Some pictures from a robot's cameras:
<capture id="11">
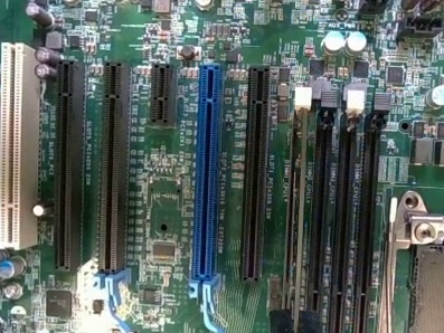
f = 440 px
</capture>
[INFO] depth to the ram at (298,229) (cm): 18.6
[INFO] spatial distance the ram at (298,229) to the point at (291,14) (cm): 9.2
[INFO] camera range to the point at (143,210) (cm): 19.6
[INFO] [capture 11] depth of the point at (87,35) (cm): 20.0
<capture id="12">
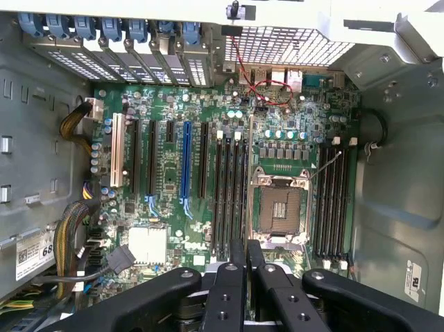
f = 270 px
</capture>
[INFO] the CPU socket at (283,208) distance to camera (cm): 33.1
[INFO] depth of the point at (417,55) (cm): 19.8
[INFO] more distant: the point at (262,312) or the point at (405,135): point at (405,135)
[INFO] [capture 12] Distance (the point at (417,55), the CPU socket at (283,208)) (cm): 19.9
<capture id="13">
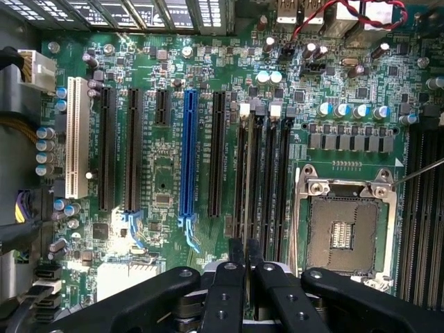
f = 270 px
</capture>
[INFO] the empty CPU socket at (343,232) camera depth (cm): 20.1
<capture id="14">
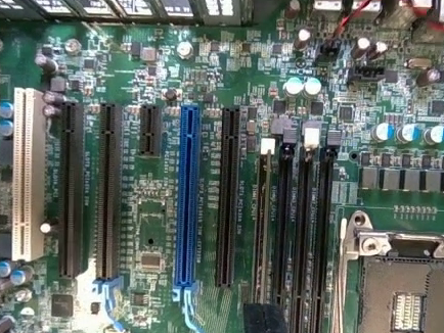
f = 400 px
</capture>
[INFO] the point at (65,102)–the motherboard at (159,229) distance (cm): 7.9
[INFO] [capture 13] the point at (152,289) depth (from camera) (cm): 9.1
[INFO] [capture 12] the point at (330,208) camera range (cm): 33.3
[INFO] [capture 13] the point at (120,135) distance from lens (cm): 20.1
